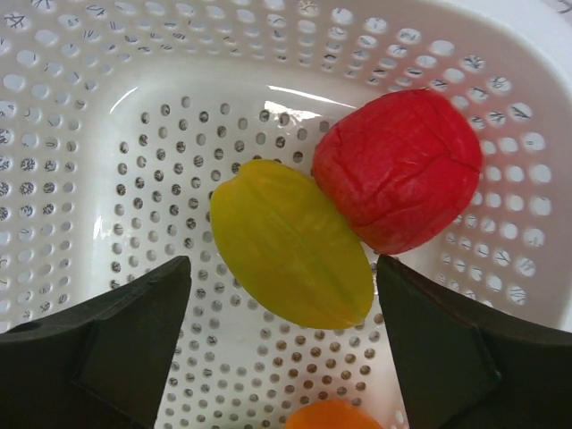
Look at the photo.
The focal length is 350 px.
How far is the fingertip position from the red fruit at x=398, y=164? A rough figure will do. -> about 6 centimeters
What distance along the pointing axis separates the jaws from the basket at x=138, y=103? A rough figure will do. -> about 9 centimeters
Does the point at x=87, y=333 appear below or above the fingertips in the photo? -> below
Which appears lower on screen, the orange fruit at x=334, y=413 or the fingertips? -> the orange fruit at x=334, y=413
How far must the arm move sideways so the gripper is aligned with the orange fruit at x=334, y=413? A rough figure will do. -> 3 centimeters to the right
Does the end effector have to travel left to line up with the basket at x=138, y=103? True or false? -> true
